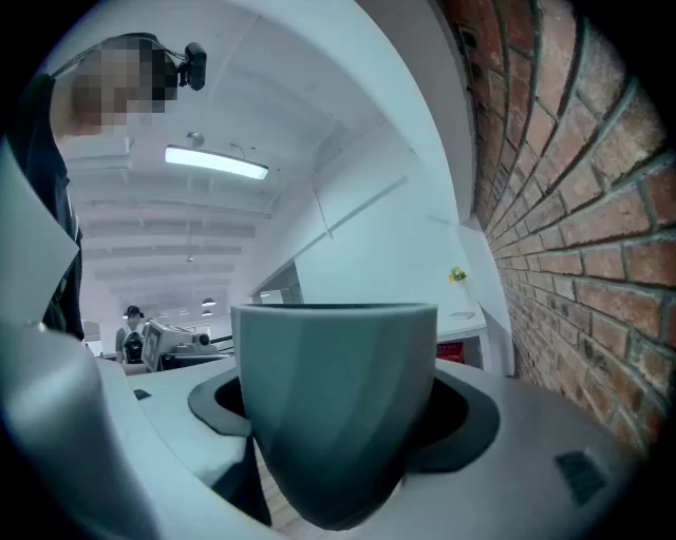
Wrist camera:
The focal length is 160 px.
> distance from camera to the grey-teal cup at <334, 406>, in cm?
5.7 cm
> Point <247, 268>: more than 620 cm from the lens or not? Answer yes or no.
no
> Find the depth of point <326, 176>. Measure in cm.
216.2 cm
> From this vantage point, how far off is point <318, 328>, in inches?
2.3 in
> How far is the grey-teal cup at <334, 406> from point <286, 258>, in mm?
3131 mm
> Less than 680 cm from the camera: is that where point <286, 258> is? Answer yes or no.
yes
